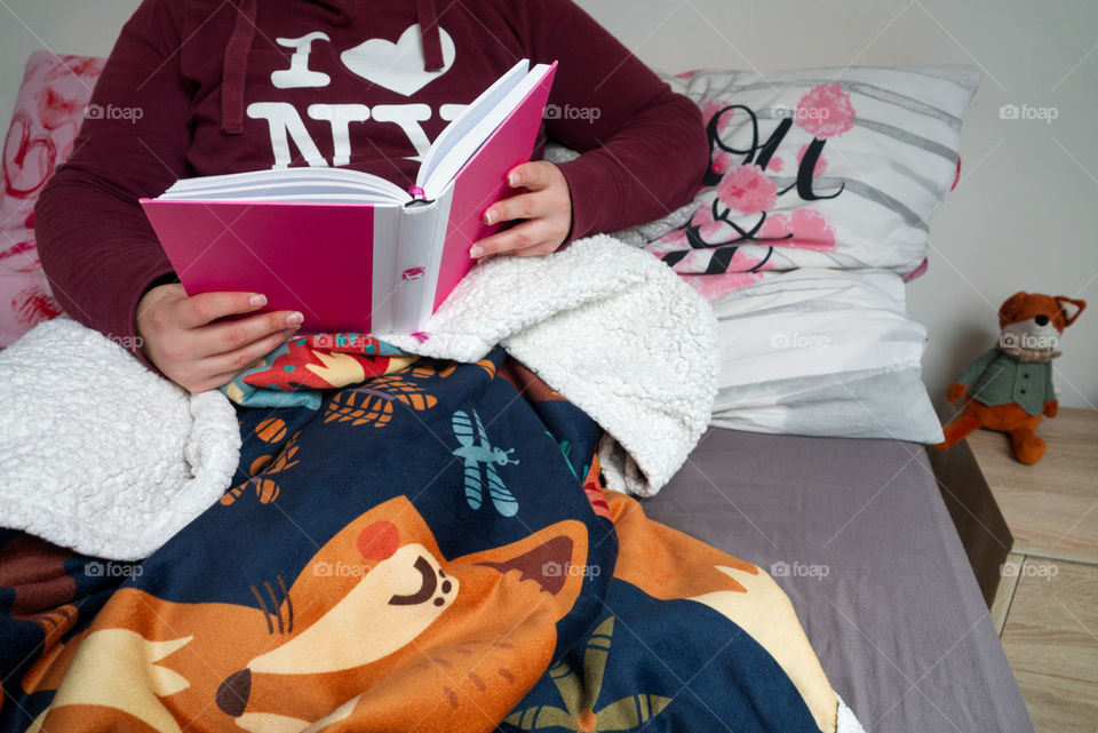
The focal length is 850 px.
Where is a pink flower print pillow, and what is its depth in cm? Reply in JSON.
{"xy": [819, 169], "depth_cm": 93.7}
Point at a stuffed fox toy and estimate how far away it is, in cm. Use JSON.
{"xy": [1015, 374], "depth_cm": 103.8}
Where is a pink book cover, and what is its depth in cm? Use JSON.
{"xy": [343, 233], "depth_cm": 53.1}
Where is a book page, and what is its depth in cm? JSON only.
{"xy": [288, 185], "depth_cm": 52.8}
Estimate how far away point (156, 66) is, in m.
0.809
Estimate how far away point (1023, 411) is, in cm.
102.4
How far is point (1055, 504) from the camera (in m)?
0.898
